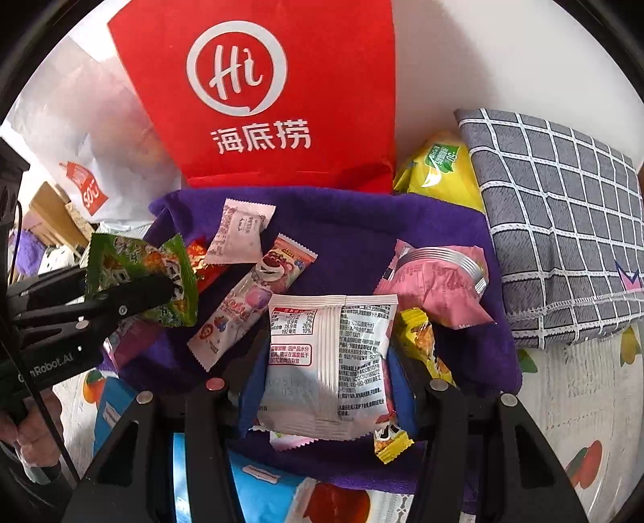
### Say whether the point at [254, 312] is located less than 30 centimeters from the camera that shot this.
Yep.

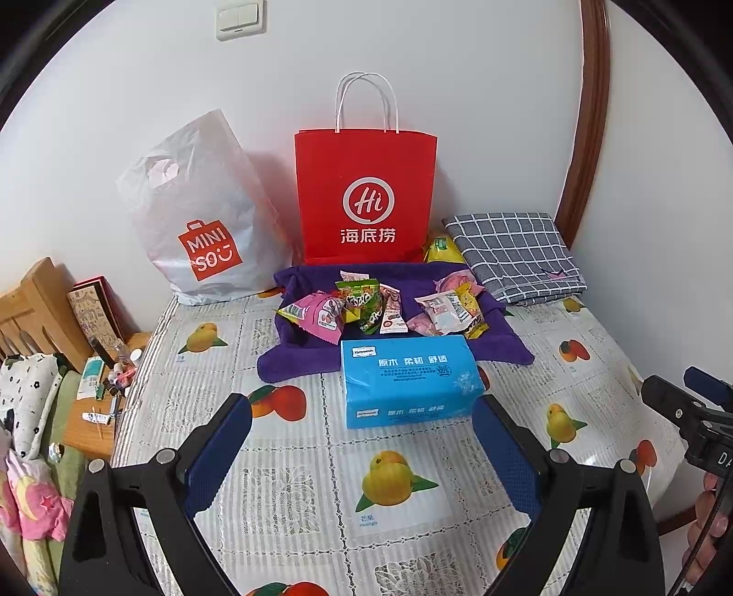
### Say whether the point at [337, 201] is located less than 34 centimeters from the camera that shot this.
Nope.

